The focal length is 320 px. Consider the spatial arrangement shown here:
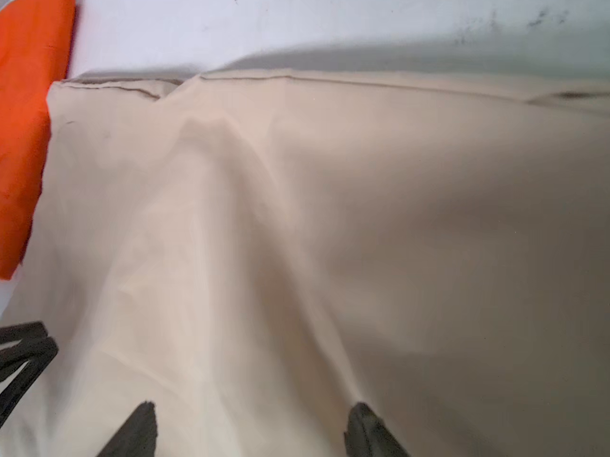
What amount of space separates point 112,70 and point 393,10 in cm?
23.8

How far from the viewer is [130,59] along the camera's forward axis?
10.07 inches

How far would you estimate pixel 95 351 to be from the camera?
181 millimetres

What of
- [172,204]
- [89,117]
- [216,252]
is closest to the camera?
[216,252]

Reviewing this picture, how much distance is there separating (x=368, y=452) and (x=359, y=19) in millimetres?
180

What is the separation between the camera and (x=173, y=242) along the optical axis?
16.5 cm

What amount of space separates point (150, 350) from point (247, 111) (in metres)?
0.14

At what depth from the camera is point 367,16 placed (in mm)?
174

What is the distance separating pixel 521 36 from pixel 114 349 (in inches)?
9.69

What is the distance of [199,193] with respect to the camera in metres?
0.16

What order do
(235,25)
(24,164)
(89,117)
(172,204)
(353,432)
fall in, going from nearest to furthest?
1. (353,432)
2. (172,204)
3. (235,25)
4. (89,117)
5. (24,164)

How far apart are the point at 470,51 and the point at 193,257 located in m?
0.15

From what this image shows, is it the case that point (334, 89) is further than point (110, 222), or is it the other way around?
point (110, 222)

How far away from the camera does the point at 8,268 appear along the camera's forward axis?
272mm

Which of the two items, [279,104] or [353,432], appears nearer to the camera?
[353,432]

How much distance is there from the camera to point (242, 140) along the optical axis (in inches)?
6.77

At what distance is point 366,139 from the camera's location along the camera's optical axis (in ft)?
0.49

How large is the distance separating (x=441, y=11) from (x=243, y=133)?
105 millimetres

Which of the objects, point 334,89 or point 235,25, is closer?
point 334,89

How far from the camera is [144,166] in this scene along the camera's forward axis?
209 mm

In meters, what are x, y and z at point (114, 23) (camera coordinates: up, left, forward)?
(0.178, 0.177, 0.275)

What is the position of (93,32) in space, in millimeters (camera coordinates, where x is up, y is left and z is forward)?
(182, 209, 289)

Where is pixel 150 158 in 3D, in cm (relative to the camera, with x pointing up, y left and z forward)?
(4.5, 10.6, 20.6)
